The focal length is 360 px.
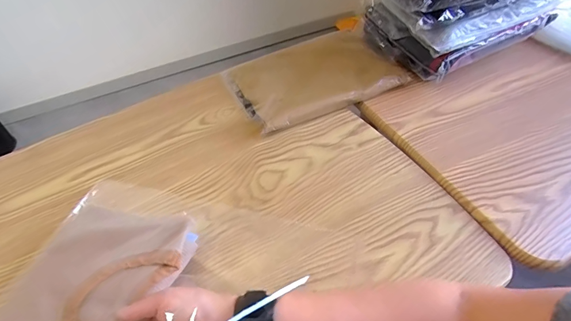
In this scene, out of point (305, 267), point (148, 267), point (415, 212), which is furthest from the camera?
point (415, 212)

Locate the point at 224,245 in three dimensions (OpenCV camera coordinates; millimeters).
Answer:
(-75, 106, 452)

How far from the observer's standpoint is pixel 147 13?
4.682ft

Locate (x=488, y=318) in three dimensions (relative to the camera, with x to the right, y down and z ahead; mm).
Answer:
(151, 117, 270)

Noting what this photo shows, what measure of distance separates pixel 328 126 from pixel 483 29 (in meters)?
0.294

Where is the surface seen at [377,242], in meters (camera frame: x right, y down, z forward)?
(0.112, 0.100, 0.444)

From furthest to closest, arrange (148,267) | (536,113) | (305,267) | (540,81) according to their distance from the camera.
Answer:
(540,81), (536,113), (305,267), (148,267)

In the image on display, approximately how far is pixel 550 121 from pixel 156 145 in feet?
2.055

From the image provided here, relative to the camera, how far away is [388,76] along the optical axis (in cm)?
63.0

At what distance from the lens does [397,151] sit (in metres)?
0.557

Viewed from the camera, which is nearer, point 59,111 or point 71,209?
point 71,209

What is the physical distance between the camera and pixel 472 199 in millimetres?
475

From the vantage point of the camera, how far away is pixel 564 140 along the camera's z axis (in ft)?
1.760

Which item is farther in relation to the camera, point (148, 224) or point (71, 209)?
point (71, 209)

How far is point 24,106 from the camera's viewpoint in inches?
71.86

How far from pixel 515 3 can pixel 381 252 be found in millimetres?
477

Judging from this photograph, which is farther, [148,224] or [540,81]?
[540,81]

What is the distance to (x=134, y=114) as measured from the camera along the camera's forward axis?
0.686 meters

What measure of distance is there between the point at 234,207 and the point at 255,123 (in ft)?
0.553

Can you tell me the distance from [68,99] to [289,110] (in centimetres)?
165.4

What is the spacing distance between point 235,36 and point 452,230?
1.231 metres

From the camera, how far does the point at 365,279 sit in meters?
0.418

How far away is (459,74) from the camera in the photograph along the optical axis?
0.681 meters
